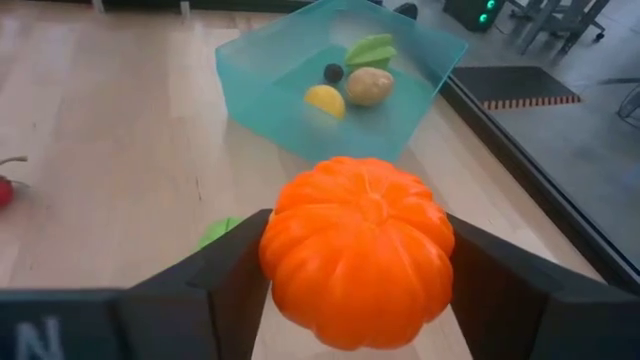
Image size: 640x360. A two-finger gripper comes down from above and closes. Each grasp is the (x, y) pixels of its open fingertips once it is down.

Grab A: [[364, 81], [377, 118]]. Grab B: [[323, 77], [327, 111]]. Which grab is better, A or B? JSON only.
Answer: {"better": "A", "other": "misses"}

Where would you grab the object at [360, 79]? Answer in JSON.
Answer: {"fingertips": [[337, 96], [395, 102]]}

